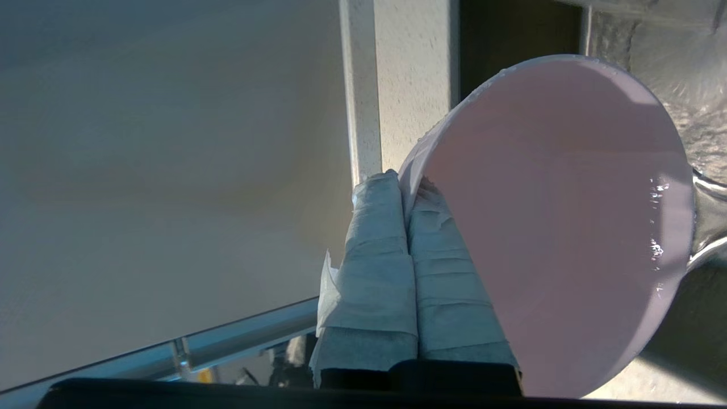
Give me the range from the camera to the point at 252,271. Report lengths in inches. approximately 21.2 in
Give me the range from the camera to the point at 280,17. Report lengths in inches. approximately 19.5 in
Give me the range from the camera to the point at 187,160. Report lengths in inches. approximately 18.3 in
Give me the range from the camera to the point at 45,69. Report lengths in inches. approximately 15.2 in
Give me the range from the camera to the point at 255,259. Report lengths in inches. approximately 21.1 in
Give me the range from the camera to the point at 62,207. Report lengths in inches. approximately 16.1 in
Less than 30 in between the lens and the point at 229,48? yep
